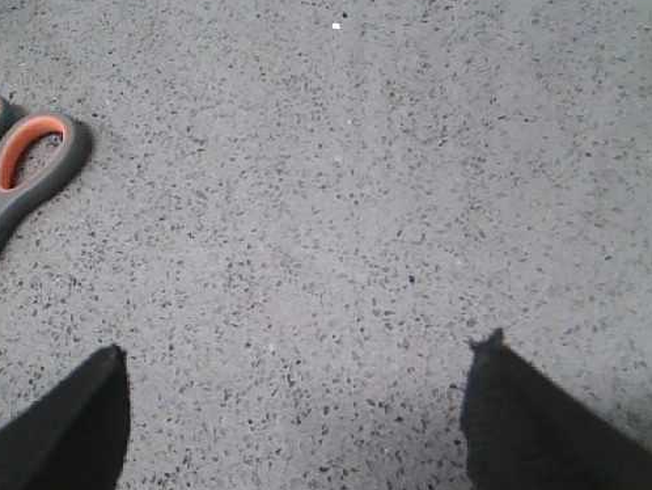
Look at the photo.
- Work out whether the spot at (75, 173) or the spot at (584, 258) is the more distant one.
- the spot at (75, 173)
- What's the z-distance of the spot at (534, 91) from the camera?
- 28.7 cm
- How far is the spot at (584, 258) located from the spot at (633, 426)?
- 6.1 cm
